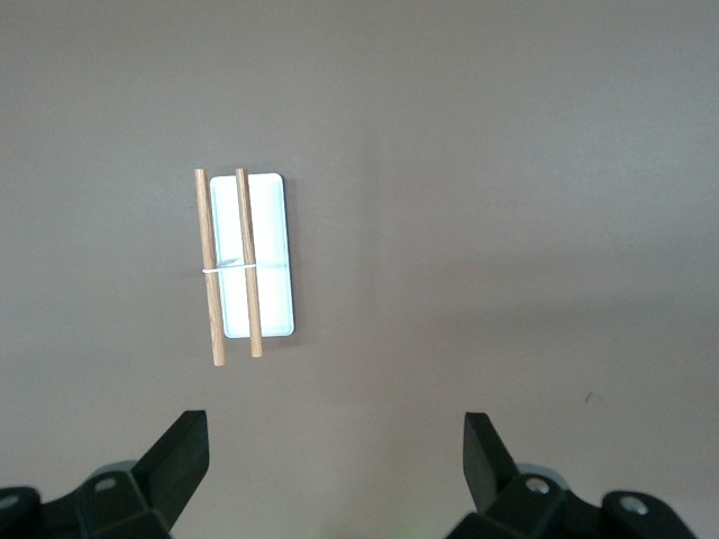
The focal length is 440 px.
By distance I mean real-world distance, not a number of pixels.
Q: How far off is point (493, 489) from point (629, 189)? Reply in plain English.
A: Around 647 mm.
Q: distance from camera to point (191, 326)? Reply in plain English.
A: 669 mm, roughly.
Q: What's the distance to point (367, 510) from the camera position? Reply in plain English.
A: 699 mm.
